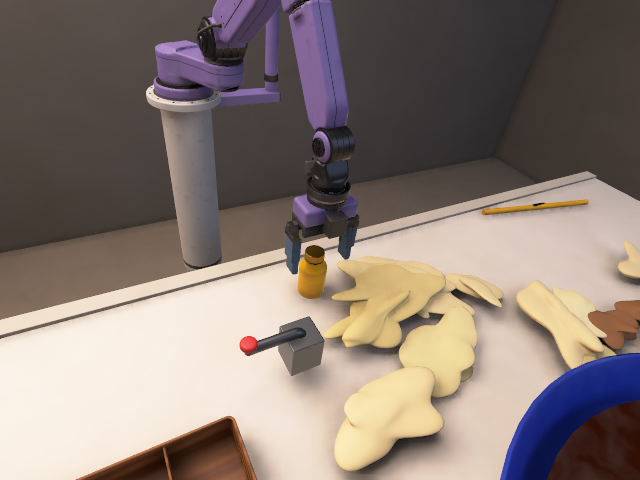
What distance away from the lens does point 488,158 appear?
3.141 meters

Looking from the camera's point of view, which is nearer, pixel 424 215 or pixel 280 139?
pixel 424 215

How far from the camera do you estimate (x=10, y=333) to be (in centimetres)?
62.4

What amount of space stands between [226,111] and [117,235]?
0.826 m

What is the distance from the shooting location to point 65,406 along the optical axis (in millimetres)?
549

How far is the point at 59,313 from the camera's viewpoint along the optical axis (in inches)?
25.95

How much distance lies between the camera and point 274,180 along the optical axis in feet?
7.511

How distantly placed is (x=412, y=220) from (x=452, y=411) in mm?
490

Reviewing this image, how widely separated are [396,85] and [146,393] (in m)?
2.170

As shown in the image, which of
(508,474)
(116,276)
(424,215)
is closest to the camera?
(508,474)

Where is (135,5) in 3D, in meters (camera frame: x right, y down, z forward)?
(-0.700, -0.889, 1.496)

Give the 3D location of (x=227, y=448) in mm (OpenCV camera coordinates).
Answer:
(-123, 277, 524)

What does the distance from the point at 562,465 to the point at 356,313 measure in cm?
34.9

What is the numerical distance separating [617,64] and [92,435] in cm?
298.5

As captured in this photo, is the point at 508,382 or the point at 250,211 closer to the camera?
the point at 508,382

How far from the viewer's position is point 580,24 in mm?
2417

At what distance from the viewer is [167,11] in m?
1.555

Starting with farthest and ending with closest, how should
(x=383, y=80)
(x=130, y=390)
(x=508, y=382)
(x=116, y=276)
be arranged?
1. (x=383, y=80)
2. (x=116, y=276)
3. (x=508, y=382)
4. (x=130, y=390)

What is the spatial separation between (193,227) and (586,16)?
2685 millimetres

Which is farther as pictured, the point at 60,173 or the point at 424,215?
the point at 60,173

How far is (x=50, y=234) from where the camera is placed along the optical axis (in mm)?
1862

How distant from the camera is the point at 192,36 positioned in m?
1.648

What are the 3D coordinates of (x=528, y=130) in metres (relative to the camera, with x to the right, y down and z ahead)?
(1.515, -0.796, 2.866)
